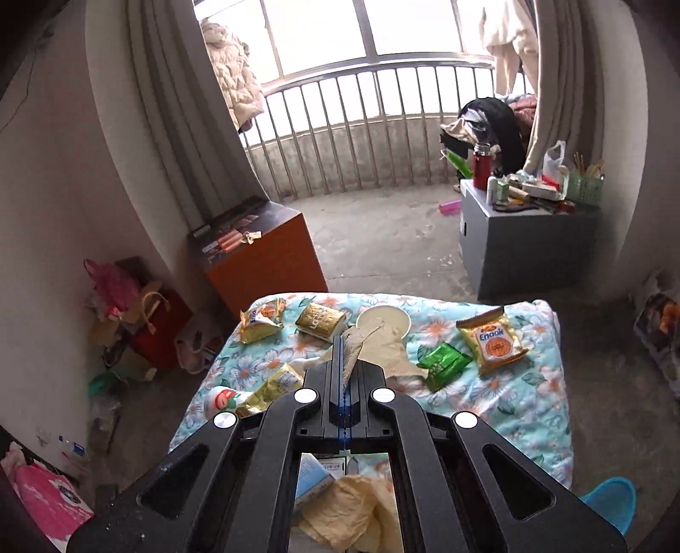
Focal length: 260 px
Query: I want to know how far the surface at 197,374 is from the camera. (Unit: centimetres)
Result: 100.4 cm
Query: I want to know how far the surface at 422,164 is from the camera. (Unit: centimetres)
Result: 195.8 cm
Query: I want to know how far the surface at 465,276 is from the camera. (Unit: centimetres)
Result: 114.2 cm
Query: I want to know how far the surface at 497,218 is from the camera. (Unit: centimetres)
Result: 76.5 cm
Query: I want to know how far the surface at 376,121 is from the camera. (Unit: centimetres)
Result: 176.9 cm
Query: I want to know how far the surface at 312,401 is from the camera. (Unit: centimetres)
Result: 7.4 cm
